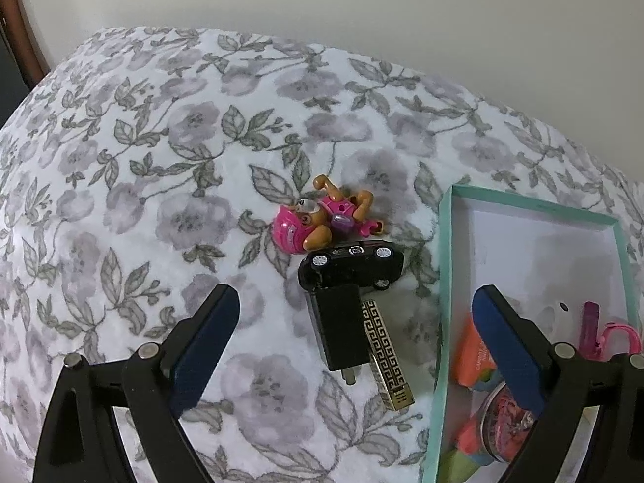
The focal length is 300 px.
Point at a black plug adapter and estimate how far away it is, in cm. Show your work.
Position in the image: (338, 329)
Opposite edges: (315, 335), (364, 326)
Apparent size = √((364 − 315)² + (335 − 326)²) = 50 px
Physical size ≈ 2.9 cm
Distance from the camera = focal length × physical size / apparent size = 300 × 2.9 / 50 = 17.4 cm
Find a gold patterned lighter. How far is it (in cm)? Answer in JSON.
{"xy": [385, 354], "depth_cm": 17.9}
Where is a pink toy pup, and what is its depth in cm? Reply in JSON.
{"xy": [323, 218], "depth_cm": 21.5}
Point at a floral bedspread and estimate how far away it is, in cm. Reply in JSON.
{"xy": [125, 182], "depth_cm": 23.9}
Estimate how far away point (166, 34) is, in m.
0.38
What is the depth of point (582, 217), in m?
0.25
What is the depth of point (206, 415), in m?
0.15
